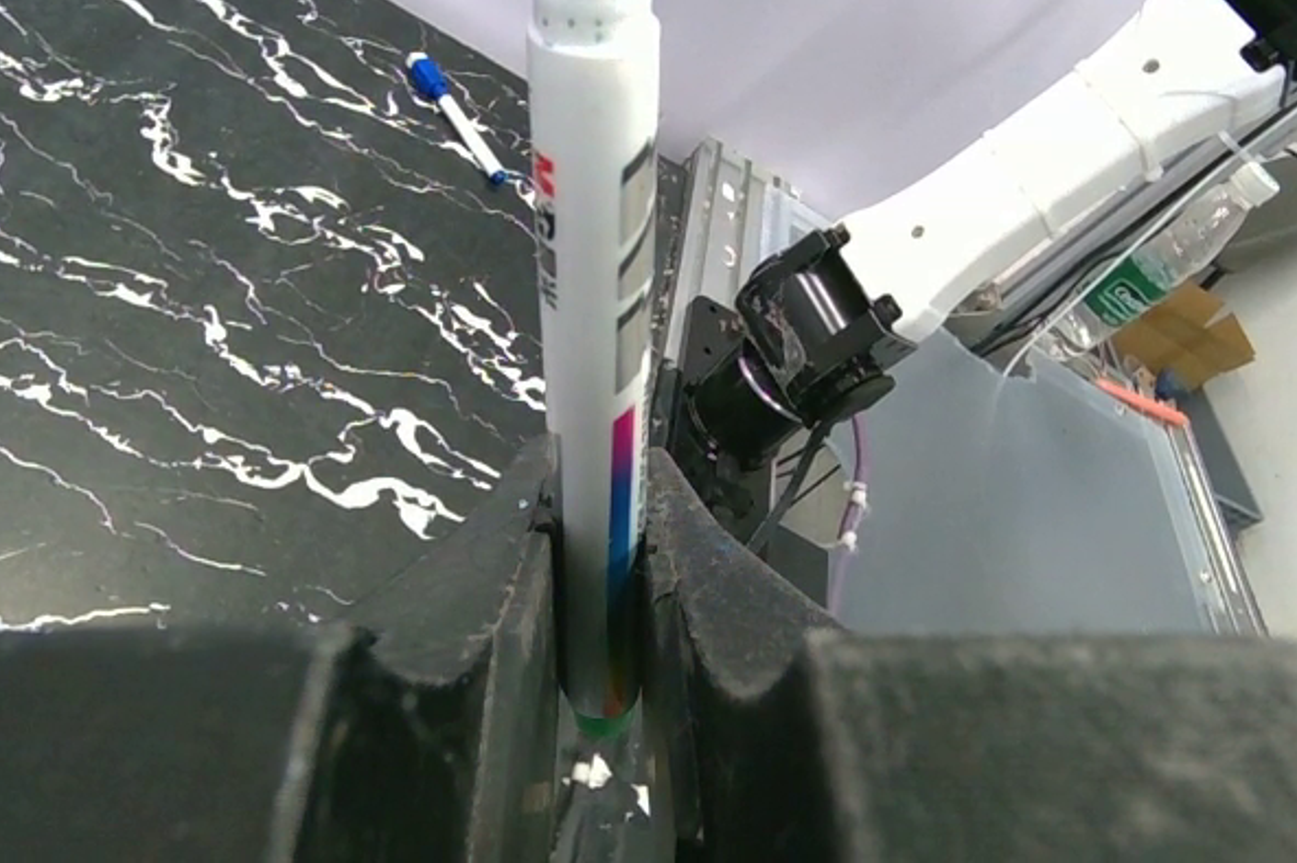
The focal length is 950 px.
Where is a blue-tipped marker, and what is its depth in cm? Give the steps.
Pixel: (428, 75)
Opposite edges: (410, 56), (505, 182)
Apparent size = √((505 − 410)² + (182 − 56)²) = 158 px
True size ≈ 10.9 cm
Depth = focal length × true size / apparent size = 950 × 10.9 / 158 = 65.5 cm
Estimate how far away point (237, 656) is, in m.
0.034
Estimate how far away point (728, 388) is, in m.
0.539
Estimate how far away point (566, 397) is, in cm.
9.4
